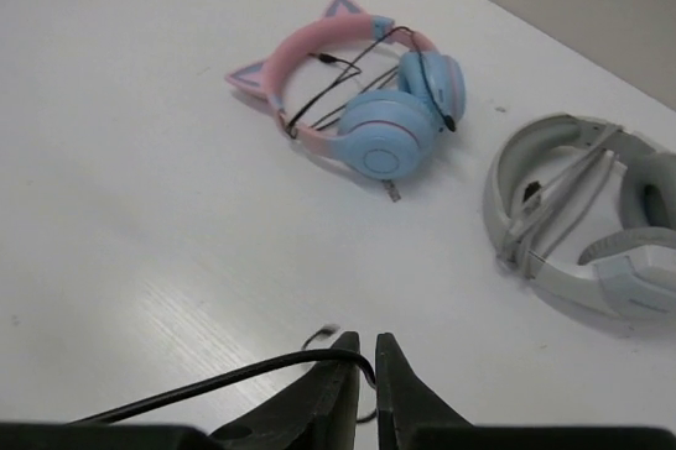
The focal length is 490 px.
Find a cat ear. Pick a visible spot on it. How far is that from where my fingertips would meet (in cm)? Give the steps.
Where the fingertips would meet: at (366, 343), depth ~ 14.9 cm
Cat ear: at (247, 79), depth ~ 47.8 cm
Forward = object depth - fingertip depth = 47.8 - 14.9 = 32.9 cm
Right of the fingertips ~ -13.2 cm
Down from the fingertips ~ -21.8 cm
Straight-line distance = sqrt(forward**2 + right**2 + down**2) = sqrt(32.9**2 + (-13.2)**2 + (-21.8)**2) = 41.6 cm
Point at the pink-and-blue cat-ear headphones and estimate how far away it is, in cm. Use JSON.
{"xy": [388, 129], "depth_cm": 41.1}
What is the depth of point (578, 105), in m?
0.546
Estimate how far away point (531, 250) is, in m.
0.420
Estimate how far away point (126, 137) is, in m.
0.461
